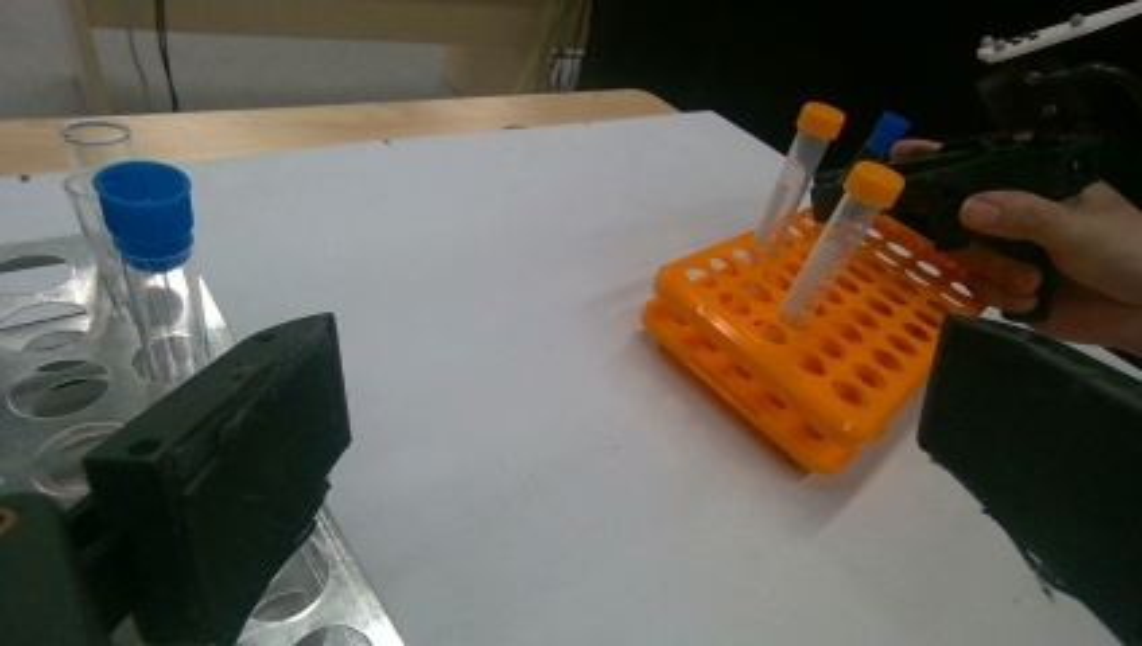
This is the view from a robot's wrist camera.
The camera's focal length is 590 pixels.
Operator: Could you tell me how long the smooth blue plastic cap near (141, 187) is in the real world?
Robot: 0.9 inches
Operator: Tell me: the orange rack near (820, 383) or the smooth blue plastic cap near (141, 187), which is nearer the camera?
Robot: the smooth blue plastic cap
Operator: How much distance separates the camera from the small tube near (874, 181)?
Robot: 9.4 inches
